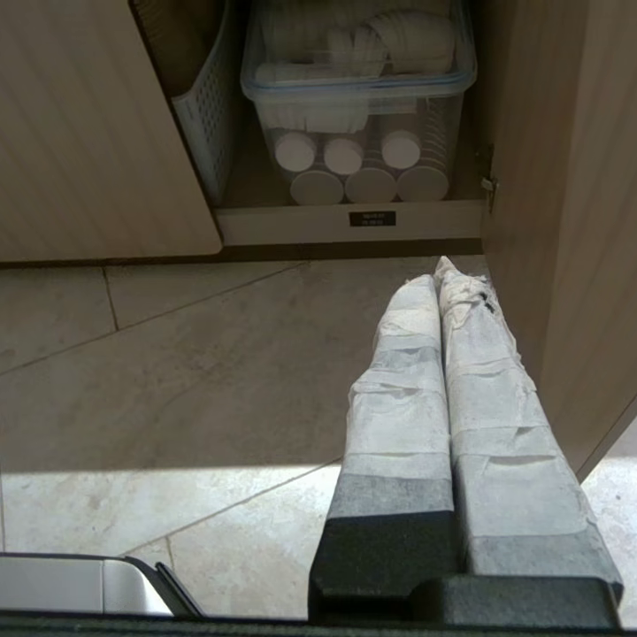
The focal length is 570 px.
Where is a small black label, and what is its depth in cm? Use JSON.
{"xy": [383, 218], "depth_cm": 88.0}
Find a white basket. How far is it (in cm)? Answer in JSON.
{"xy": [210, 109], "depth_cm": 83.0}
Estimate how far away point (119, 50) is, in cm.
62.3
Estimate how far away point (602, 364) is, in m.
0.502
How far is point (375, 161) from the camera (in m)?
0.840
